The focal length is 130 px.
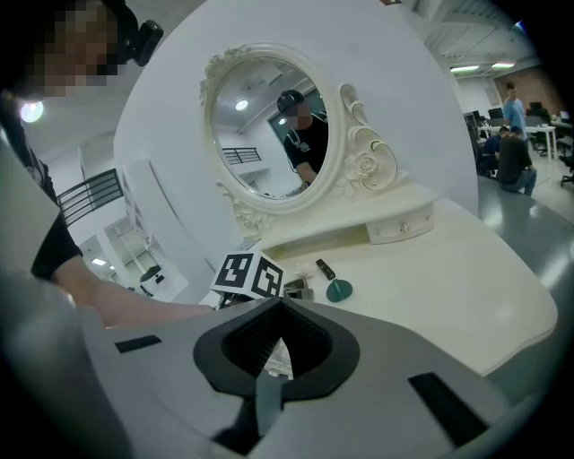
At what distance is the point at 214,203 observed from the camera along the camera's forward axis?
0.737 metres

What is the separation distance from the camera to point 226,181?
21.67 inches

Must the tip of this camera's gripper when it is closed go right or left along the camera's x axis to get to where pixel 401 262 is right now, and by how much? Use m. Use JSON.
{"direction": "right", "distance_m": 0.250}

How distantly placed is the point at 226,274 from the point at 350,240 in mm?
364

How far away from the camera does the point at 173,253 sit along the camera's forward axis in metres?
0.886

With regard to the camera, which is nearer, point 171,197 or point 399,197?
point 399,197

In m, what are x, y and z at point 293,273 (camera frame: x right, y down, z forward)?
(0.026, 0.134, 0.404)

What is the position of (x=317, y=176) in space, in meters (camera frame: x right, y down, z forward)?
(0.102, -0.169, 0.398)

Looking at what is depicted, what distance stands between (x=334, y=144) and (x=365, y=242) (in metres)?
0.291

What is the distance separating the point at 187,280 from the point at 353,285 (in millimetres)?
1188

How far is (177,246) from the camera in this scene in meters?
0.920

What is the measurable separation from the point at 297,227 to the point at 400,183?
0.366 m

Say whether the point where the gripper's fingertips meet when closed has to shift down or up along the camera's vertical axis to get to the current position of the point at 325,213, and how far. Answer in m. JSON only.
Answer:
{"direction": "up", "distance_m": 0.110}

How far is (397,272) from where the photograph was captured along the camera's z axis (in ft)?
0.703

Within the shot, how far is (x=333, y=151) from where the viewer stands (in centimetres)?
34.5

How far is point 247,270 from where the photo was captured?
16.9cm

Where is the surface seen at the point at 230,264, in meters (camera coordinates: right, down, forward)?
(-0.079, 0.050, 0.186)

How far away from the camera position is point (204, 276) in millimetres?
1048

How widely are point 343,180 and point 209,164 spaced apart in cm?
56.6

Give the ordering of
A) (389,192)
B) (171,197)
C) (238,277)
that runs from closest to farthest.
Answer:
1. (238,277)
2. (389,192)
3. (171,197)

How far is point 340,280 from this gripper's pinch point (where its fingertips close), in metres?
0.219

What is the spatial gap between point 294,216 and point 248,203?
0.202m

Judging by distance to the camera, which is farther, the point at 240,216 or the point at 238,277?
the point at 240,216

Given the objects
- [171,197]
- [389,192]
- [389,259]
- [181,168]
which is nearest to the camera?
[389,259]

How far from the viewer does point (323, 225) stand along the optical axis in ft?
1.246

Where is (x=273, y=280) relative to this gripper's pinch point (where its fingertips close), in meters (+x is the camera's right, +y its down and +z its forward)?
(-0.009, 0.019, 0.083)

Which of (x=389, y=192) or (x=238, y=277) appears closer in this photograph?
(x=238, y=277)
